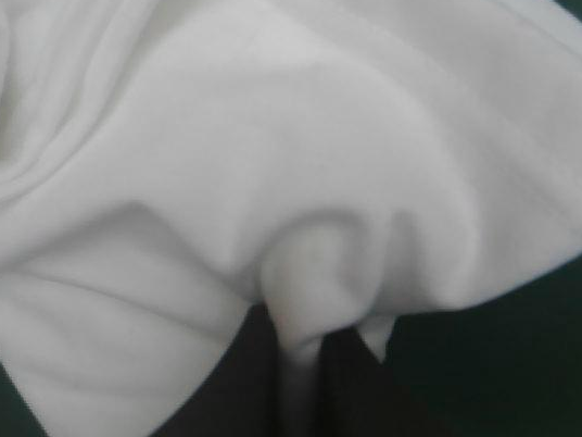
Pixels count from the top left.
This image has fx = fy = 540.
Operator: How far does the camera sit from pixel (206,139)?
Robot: about 119 millimeters
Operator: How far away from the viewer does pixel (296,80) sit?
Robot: about 115 millimeters
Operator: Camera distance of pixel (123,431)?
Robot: about 135 millimeters
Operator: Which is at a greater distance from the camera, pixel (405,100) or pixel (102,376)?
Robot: pixel (102,376)
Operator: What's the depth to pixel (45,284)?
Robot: about 140 millimeters
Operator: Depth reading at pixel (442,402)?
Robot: about 129 millimeters
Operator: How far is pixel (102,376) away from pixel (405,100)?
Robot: about 98 millimeters
